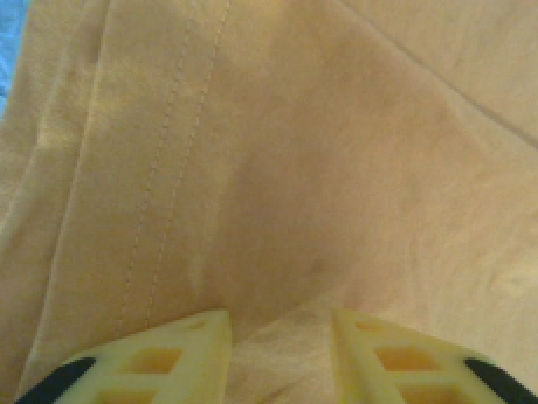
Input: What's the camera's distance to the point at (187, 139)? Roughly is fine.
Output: 8 centimeters
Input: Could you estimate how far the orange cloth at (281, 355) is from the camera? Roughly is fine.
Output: 10 centimeters
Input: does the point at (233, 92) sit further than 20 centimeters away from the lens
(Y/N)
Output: N
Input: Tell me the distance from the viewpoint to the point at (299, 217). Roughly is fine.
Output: 9 centimeters
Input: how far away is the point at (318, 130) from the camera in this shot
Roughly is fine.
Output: 9 centimeters
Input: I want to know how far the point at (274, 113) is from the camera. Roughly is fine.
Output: 9 centimeters
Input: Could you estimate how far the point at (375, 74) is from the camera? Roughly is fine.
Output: 9 centimeters
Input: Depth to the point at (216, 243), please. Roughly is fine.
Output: 9 centimeters
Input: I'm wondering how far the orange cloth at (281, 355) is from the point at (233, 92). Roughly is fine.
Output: 8 centimeters
